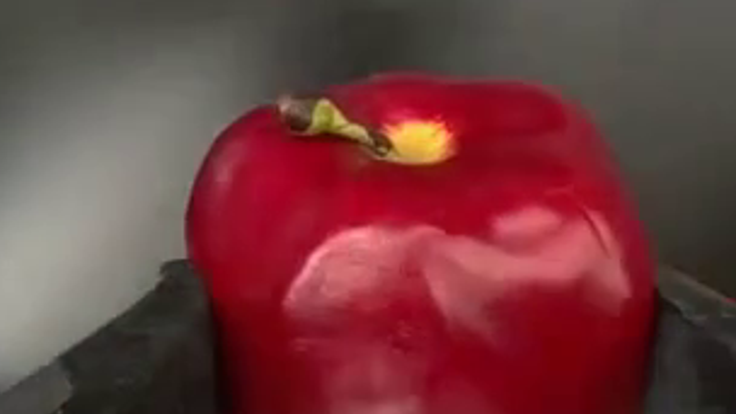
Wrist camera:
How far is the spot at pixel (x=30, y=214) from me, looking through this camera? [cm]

about 21.7 centimetres

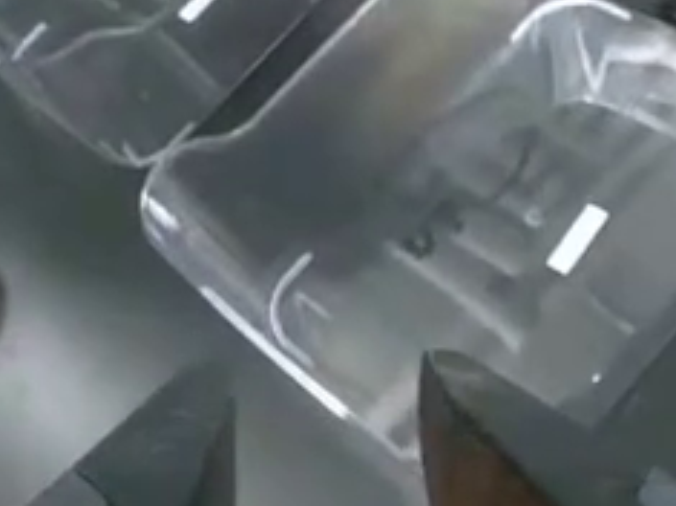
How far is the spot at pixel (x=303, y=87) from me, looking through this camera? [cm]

about 48.4 centimetres

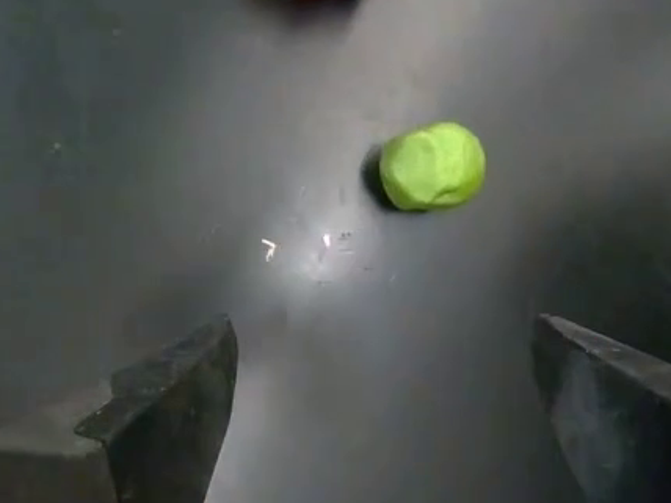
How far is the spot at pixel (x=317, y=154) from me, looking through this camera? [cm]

about 27.0 centimetres

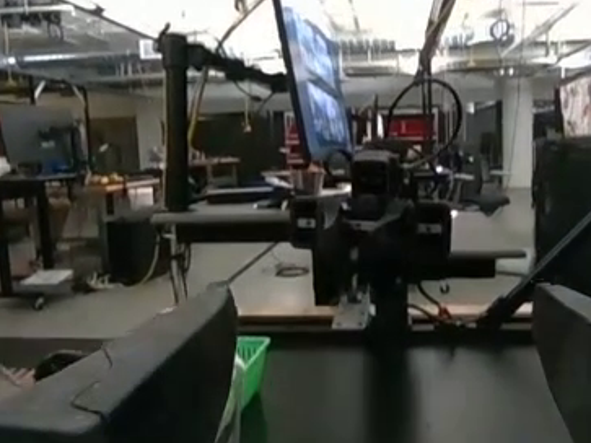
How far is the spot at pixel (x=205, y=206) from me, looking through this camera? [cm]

about 134.9 centimetres

